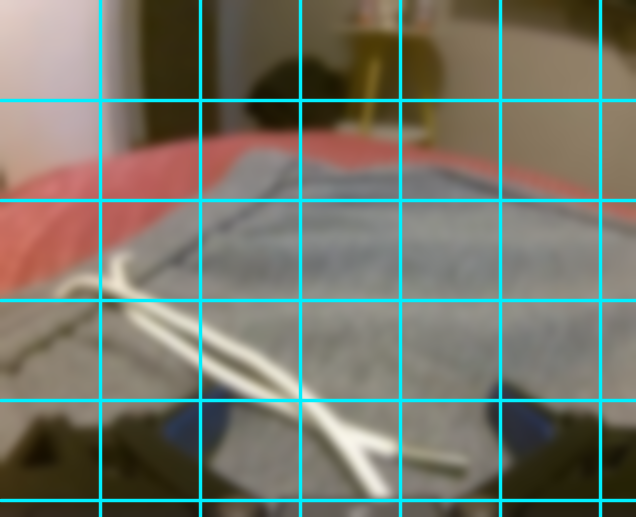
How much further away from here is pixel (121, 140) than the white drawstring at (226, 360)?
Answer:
5.1 ft farther.
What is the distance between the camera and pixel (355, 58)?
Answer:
The depth is 6.4 ft.
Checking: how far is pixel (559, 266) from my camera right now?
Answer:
Pixel (559, 266) sits about 0.7 ft away.
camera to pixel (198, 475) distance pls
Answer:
About 0.2 ft.
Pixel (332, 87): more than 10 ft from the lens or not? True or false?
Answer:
false
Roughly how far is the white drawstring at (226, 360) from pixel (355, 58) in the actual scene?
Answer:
Approximately 6.9 ft.
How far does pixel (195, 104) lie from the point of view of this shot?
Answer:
Roughly 9.1 ft from the viewpoint.
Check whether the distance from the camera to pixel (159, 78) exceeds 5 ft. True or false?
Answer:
true
